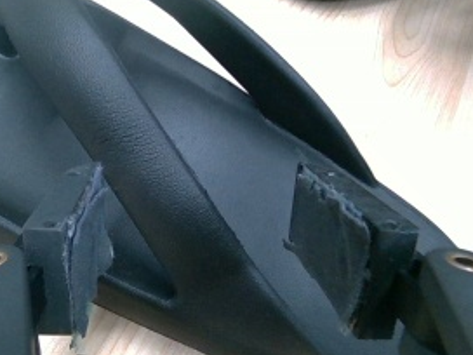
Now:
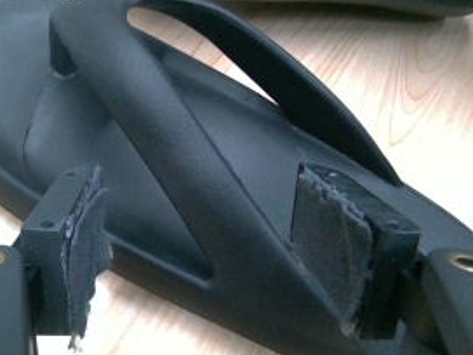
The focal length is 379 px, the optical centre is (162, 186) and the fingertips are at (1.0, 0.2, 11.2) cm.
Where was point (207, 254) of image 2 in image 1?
[169, 271]
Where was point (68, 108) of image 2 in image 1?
[13, 96]
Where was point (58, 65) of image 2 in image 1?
out of view
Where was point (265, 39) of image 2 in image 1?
[238, 23]
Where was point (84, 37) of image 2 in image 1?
[25, 17]
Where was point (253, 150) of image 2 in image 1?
[222, 145]
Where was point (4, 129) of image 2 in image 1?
out of view
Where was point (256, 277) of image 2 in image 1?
[221, 296]
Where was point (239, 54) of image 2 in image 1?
[211, 40]
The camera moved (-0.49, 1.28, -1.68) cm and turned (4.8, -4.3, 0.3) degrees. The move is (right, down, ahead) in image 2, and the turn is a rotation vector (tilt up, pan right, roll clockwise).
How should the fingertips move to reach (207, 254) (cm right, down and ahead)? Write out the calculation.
In image 1: (169, 271)
Lens distortion: small
Corrected for the turn = (169, 271) rotated by (-4.8, 4.3, -0.3) degrees = (199, 305)
Shift in y = 305 − 254 = 51 px
Pixels from centre = 305 − 186 = 119 px
Depth = (focal length × move down − pixels from centre × move ahead) ÷ shift = (379 × 1.28 − 119 × (-1.68)) ÷ 51 = (485.12 − (-199.92)) ÷ 51 = 685.04 ÷ 51 = 13.4 cm
Right of the camera = (x − centre x) × depth ÷ focal length = (207 − 162) × 13.4 ÷ 379 = 1.6 cm
Down from the camera = (y − centre y) × depth ÷ focal length = (254 − 186) × 13.4 ÷ 379 = 2.4 cm
Offset = (right, down, depth) − fingertips = (1.6, 2.4, 13.4) − (1.0, 0.2, 11.2) = (0.6, 2.2, 2.2) cm
Between the fingers? no
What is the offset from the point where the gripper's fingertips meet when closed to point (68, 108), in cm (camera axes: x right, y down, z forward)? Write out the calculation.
In image 1: (13, 96)
Lens distortion: small
Corrected for the turn = (13, 96) rotated by (-4.8, 4.3, -0.3) degrees = (47, 132)
Shift in y = 132 − 108 = 24 px
Pixels from centre = 132 − 186 = -54 px
Depth = (focal length × move down − pixels from centre × move ahead) ÷ shift = (379 × 1.28 − (-54) × (-1.68)) ÷ 24 = (485.12 − 90.72) ÷ 24 = 394.4 ÷ 24 = 16.4 cm
Right of the camera = (x − centre x) × depth ÷ focal length = (68 − 162) × 16.4 ÷ 379 = -4.1 cm
Down from the camera = (y − centre y) × depth ÷ focal length = (108 − 186) × 16.4 ÷ 379 = -3.4 cm
Offset = (right, down, depth) − fingertips = (-4.1, -3.4, 16.4) − (1.0, 0.2, 11.2) = (-5.1, -3.6, 5.2) cm
Between the fingers? no
